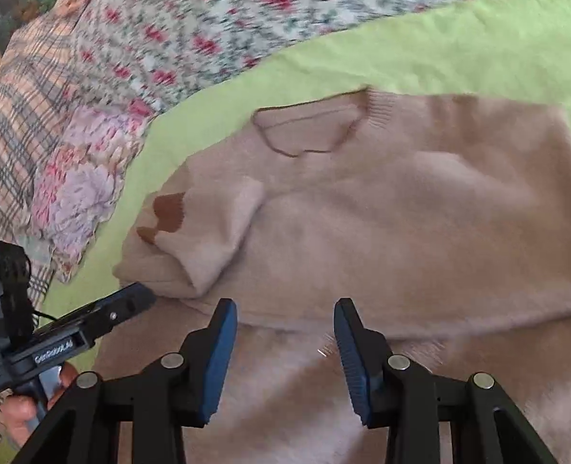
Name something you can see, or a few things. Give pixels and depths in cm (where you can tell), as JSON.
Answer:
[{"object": "green cloth", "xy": [526, 49]}, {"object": "collar", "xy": [311, 127], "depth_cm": 31.6}, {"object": "floral pillow", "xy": [81, 192], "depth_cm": 52.7}]

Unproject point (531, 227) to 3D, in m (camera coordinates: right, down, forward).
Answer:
(0.149, -0.002, 0.133)

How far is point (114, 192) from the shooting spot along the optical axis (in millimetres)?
570

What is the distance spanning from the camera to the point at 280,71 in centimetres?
38.7

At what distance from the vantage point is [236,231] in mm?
241

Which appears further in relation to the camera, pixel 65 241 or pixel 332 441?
pixel 65 241

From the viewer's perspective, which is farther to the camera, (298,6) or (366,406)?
(298,6)

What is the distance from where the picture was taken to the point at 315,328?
0.189 metres

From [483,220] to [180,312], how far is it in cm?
26.7

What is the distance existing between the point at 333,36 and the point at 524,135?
0.296 metres

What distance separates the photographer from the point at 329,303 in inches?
7.62

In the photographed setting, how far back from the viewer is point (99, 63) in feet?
1.572

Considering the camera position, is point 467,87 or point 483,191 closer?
point 483,191

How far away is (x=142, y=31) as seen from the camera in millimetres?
403

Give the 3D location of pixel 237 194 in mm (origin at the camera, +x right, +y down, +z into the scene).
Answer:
(-42, -32, 254)

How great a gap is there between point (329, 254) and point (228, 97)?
34.7cm

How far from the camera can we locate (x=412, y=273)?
0.175 m

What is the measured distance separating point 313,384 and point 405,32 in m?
0.386
